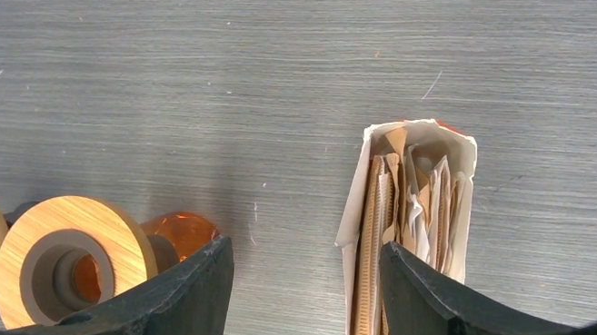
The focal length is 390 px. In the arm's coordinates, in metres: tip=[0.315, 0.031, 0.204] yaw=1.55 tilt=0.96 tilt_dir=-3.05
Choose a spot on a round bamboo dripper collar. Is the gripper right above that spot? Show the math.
Round bamboo dripper collar: pixel (73, 227)
Where the gripper would land: (345, 237)
Gap right in the image: about -0.144 m
Gap up in the image: about 0.009 m
Image right, in the arm's axes = (cos(yaw), sin(yaw)) = (cos(1.55), sin(1.55)) = (0.021, 1.000)
Image up, in the arm's axes = (-sin(yaw), cos(yaw)) = (-1.000, 0.021)
Move = gap right * image right + gap up * image up = -0.144 * (0.021, 1.000) + 0.009 * (-1.000, 0.021) = (-0.012, -0.144) m
Goal = tip + move = (0.315, 0.031) + (-0.012, -0.144) = (0.303, -0.113) m
Length of the move = sqrt((-0.012)^2 + (-0.144)^2) = 0.144 m
Lined up (within 0.02 m)? 0.144 >= 0.02, so no
